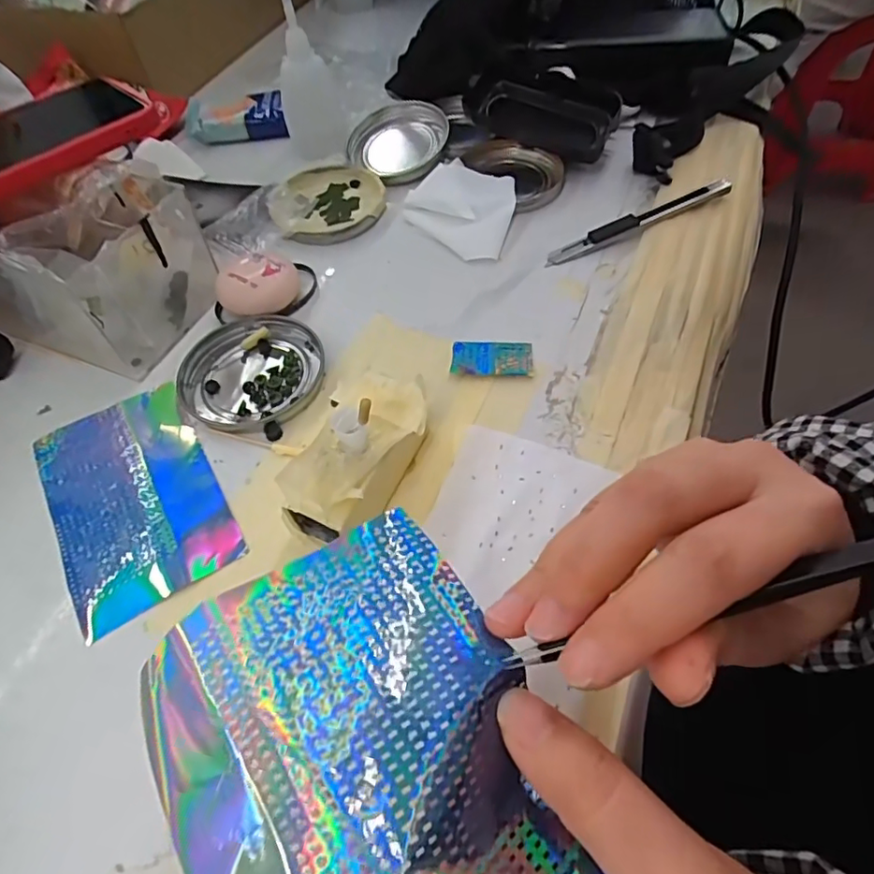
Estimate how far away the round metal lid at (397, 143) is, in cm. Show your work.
Endpoints: (347, 142), (447, 141)
Actual span ≈ 7.5 cm
Apparent span = √((447 − 347)² + (142 − 141)²) = 100 px
Focal length ≈ 560 px
Depth = focal length × actual span ÷ apparent span = 560 × 7.5 ÷ 100 = 42.0 cm
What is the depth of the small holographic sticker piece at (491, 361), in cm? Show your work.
Endpoints: (451, 359), (533, 359)
Actual span ≈ 4.6 cm
Apparent span = 533 − 451 = 82 px
Depth = focal length × actual span ÷ apparent span = 560 × 4.6 ÷ 82 = 31.4 cm
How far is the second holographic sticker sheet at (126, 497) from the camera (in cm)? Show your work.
Endpoints: (84, 416), (166, 598)
Actual span ≈ 9.8 cm
Apparent span = √((166 − 84)² + (598 − 416)²) = 200 px
Depth = focal length × actual span ÷ apparent span = 560 × 9.8 ÷ 200 = 27.4 cm
